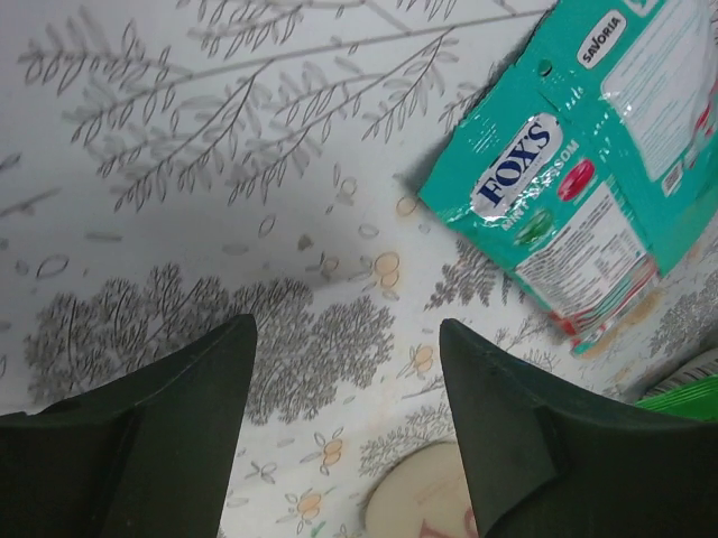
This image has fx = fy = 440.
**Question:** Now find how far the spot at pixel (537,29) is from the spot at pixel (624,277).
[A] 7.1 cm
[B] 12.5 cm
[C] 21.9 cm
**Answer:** B

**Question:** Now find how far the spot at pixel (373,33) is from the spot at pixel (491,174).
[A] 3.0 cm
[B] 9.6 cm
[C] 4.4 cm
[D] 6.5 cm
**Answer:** D

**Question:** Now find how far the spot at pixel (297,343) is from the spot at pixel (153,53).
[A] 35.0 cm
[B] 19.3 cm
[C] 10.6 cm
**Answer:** C

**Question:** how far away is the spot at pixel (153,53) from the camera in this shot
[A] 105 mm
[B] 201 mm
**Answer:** A

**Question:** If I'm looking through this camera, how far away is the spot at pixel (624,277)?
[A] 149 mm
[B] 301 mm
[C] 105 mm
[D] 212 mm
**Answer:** D

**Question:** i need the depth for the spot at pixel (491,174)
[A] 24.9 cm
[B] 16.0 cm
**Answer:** B

